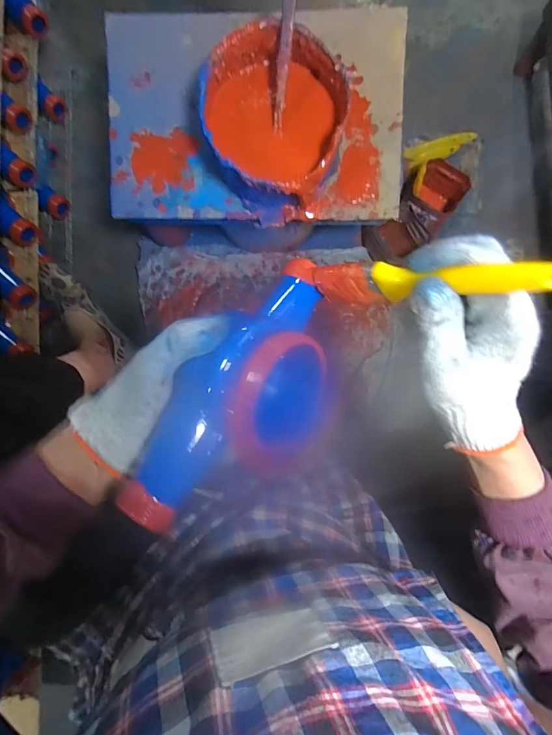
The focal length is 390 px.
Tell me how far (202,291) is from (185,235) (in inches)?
4.44

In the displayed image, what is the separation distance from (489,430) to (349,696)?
0.583 ft

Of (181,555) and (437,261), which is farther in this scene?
(181,555)

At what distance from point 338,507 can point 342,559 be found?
0.081 m

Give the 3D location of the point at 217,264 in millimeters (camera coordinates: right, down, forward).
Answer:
(-108, -192, 724)

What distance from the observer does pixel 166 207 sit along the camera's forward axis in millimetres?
511

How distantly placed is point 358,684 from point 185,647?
9.1 centimetres

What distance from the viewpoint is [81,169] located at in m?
0.762

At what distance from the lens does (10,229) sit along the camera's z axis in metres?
0.602

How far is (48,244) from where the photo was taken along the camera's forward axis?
75.2 cm

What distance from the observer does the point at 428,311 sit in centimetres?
23.9

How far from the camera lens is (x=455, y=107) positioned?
768 millimetres

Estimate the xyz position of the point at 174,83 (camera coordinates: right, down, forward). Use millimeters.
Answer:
(-130, -363, 499)

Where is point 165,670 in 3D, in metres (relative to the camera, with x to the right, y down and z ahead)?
(-0.054, 0.150, 0.192)

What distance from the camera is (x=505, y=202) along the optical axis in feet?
2.429

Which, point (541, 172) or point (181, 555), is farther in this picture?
point (541, 172)

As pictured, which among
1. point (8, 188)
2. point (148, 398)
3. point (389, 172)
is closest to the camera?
point (148, 398)

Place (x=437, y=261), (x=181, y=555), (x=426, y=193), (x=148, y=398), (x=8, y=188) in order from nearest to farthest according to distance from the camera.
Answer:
(x=437, y=261) → (x=148, y=398) → (x=181, y=555) → (x=8, y=188) → (x=426, y=193)

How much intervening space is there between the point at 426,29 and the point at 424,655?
1.004m

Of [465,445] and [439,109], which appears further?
[439,109]

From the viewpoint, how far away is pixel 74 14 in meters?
0.796

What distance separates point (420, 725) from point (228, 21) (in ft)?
2.237

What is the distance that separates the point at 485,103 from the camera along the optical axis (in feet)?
2.468
